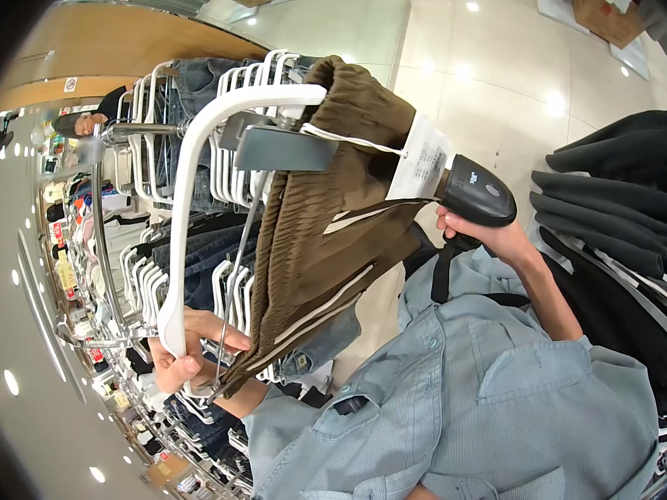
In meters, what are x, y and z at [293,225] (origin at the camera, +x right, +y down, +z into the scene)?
(-0.024, -0.015, 0.156)

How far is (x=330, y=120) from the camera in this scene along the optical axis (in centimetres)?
11.4

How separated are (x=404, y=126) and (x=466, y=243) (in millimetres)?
226

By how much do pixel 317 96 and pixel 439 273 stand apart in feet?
1.41

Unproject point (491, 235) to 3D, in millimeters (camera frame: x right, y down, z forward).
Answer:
(172, -17, 244)

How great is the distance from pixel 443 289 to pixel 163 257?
0.72 metres

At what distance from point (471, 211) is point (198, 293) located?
2.386ft

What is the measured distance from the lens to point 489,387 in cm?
17.6

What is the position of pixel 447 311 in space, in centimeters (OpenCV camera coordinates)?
(17.7, 9.7, 36.7)

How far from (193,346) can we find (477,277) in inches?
16.88

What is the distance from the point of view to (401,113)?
14.8 cm

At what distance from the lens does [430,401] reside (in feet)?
0.65

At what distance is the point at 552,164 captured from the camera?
97.2 centimetres

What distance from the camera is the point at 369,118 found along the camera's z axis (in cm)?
12.9

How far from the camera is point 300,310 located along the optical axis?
28.6 centimetres

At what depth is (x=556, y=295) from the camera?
10.03 inches

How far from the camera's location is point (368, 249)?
366 millimetres
